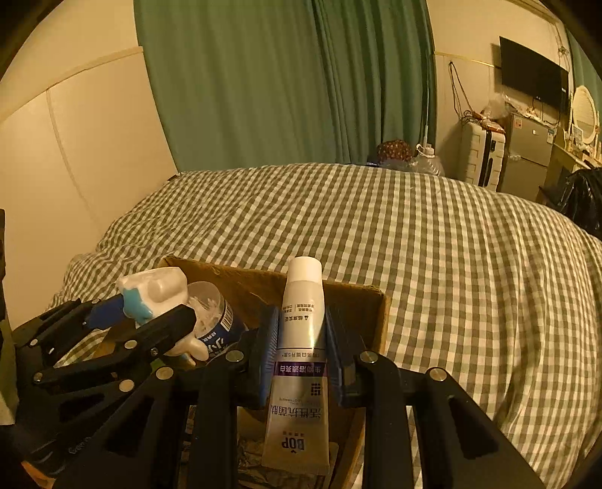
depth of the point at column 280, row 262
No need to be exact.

About 32cm.

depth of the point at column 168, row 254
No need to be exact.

About 37cm.

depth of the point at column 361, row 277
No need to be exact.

About 28cm.

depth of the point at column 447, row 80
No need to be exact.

About 115cm.

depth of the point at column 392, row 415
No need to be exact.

About 5cm.

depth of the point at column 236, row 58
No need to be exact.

About 77cm.

